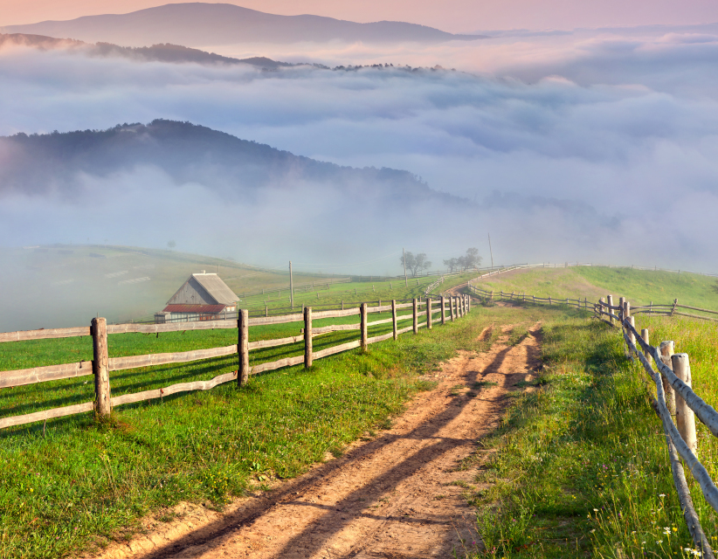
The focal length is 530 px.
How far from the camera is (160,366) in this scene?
16.7 metres

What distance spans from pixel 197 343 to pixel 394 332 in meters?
8.30

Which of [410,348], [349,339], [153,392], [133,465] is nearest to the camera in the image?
[133,465]

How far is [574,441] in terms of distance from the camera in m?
8.29

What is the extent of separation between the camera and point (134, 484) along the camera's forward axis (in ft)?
22.1

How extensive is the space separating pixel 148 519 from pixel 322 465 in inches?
118

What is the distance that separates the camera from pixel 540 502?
612 centimetres

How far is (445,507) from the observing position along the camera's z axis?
668 cm

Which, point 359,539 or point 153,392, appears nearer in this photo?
point 359,539

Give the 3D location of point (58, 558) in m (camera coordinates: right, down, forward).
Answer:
(-3.01, 2.81, 5.25)

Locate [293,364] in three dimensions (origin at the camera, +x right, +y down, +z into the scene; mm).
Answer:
(-1756, 2337, 14268)

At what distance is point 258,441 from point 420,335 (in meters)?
16.0

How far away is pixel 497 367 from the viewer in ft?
58.0

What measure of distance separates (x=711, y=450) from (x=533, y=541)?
238cm

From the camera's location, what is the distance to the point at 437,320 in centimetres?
3298

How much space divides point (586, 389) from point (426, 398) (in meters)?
3.76

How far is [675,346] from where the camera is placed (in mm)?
13418

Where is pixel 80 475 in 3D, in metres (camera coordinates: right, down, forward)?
(-3.63, 2.58, 6.86)

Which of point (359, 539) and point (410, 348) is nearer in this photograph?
point (359, 539)

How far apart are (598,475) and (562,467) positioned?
807 millimetres

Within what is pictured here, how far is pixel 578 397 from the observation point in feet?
37.7

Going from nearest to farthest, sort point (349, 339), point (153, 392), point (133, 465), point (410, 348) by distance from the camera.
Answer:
point (133, 465), point (153, 392), point (410, 348), point (349, 339)

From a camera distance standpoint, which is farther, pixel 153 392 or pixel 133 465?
pixel 153 392
